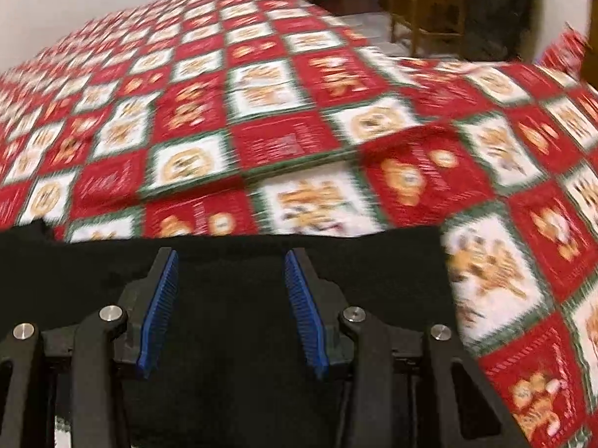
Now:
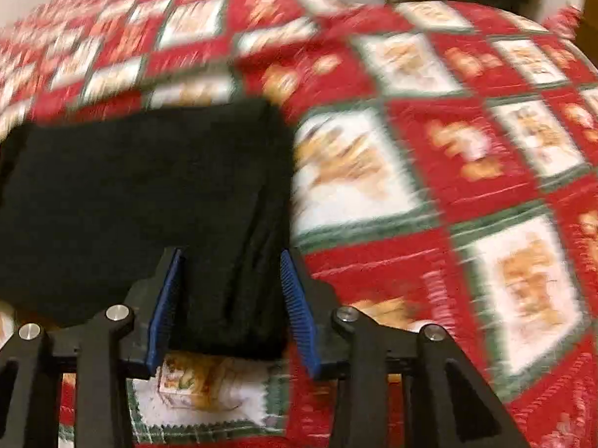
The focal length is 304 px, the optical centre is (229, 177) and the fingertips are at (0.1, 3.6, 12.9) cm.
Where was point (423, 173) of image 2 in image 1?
[539, 266]
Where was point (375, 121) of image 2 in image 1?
[502, 224]
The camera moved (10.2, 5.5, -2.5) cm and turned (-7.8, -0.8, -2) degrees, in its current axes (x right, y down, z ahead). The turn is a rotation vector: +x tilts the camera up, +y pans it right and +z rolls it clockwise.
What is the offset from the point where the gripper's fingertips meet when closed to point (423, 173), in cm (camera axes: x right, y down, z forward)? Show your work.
Match in image 1: (539, 266)
Lens distortion: too large to triangulate
Estimated depth ≈ 14.3 cm
Right of the camera ≈ 10.7 cm
Down from the camera ≈ -0.2 cm
Offset = (right, down, depth) − fingertips = (10.7, -0.2, 14.3) − (0.1, 3.6, 12.9) = (10.6, -3.8, 1.4) cm
Between the fingers? no
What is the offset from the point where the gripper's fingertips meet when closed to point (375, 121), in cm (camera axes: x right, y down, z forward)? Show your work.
Match in image 1: (502, 224)
Lens distortion: too large to triangulate
Estimated depth ≈ 17.2 cm
Right of the camera ≈ 9.2 cm
Down from the camera ≈ -3.5 cm
Offset = (right, down, depth) − fingertips = (9.2, -3.5, 17.2) − (0.1, 3.6, 12.9) = (9.1, -7.1, 4.3) cm
Between the fingers? no
